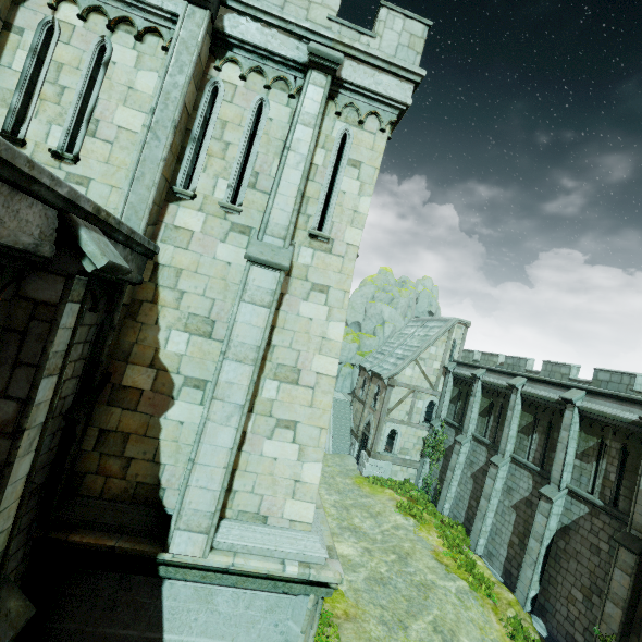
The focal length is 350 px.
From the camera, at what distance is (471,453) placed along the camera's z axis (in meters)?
22.5

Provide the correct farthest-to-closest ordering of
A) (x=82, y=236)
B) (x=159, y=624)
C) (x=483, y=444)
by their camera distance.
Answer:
(x=483, y=444), (x=159, y=624), (x=82, y=236)

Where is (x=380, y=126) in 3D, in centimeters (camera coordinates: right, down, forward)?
(136, -442, 775)

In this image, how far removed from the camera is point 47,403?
4434 mm

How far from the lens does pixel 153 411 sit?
22.3 feet

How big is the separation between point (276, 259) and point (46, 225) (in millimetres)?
3644

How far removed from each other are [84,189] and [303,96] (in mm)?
4760

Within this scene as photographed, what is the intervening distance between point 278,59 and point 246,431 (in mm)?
7761

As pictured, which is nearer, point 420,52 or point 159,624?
point 159,624

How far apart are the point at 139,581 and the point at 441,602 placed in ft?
42.6

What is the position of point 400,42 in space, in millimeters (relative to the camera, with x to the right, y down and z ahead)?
(1802, -6250, 7584)

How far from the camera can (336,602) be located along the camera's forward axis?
1279 centimetres

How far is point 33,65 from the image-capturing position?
22.1 ft

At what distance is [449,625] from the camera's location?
13182mm

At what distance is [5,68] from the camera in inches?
263

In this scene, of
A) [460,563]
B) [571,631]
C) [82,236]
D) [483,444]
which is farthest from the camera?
[483,444]

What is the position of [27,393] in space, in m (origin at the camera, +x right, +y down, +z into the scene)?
(-3.27, 0.80, 4.01)

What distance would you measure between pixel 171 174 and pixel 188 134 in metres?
0.94

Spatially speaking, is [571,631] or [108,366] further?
[571,631]

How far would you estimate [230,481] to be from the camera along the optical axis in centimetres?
693

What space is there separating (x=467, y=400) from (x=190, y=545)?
72.7ft

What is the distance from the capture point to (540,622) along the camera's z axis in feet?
48.4
